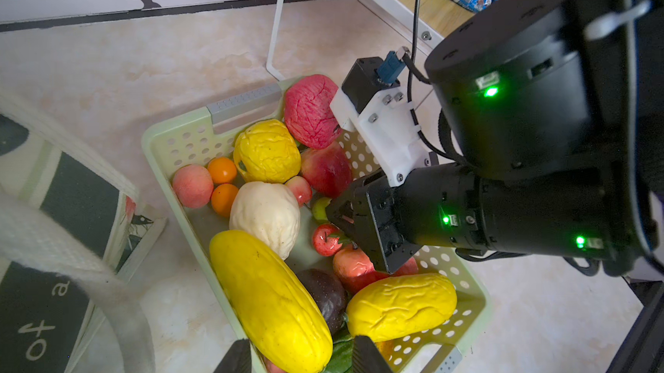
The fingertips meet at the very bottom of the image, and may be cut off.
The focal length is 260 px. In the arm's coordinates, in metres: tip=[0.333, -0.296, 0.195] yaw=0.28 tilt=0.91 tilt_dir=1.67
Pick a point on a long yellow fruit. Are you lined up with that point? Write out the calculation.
Long yellow fruit: at (270, 303)
Spot straight below the gripper: (266, 345)
Gap right in the picture ≈ 0.001 m
Gap up in the picture ≈ 0.025 m
Picture right, in the arm's axes = (cos(yaw), sin(yaw)) = (cos(0.28), sin(0.28)) = (0.961, 0.276)
Picture up, in the arm's axes = (-sin(yaw), cos(yaw)) = (-0.276, 0.961)
Move = gap right × picture right + gap up × picture up = 0.001 × (0.961, 0.276) + 0.025 × (-0.276, 0.961) = (-0.006, 0.024) m
Goal = tip + move = (0.333, -0.296) + (-0.006, 0.024) = (0.327, -0.272) m
Length of the move = √((-0.006)² + 0.024²) = 0.025 m
Lined up (within 0.02 m)? 0.025 ≥ 0.02, so no
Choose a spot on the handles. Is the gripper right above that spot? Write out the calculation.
Handles: at (47, 243)
Spot straight below the gripper: (266, 345)
Gap right in the picture ≈ -0.091 m
Gap up in the picture ≈ 0.034 m
Picture right, in the arm's axes = (cos(yaw), sin(yaw)) = (cos(0.28), sin(0.28)) = (0.961, 0.276)
Picture up, in the arm's axes = (-sin(yaw), cos(yaw)) = (-0.276, 0.961)
Move = gap right × picture right + gap up × picture up = -0.091 × (0.961, 0.276) + 0.034 × (-0.276, 0.961) = (-0.097, 0.008) m
Goal = tip + move = (0.333, -0.296) + (-0.097, 0.008) = (0.236, -0.288) m
Length of the move = √((-0.097)² + 0.008²) = 0.097 m
Lined up (within 0.02 m)? 0.097 ≥ 0.02, so no
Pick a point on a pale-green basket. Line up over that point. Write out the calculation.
Pale-green basket: at (174, 140)
Spot straight below the gripper: (266, 345)
Gap right in the picture ≈ -0.090 m
Gap up in the picture ≈ 0.157 m
Picture right, in the arm's axes = (cos(yaw), sin(yaw)) = (cos(0.28), sin(0.28)) = (0.961, 0.276)
Picture up, in the arm's axes = (-sin(yaw), cos(yaw)) = (-0.276, 0.961)
Move = gap right × picture right + gap up × picture up = -0.090 × (0.961, 0.276) + 0.157 × (-0.276, 0.961) = (-0.130, 0.126) m
Goal = tip + move = (0.333, -0.296) + (-0.130, 0.126) = (0.203, -0.170) m
Length of the move = √((-0.130)² + 0.126²) = 0.181 m
Already lined up (within 0.02 m)? 0.181 ≥ 0.02, so no
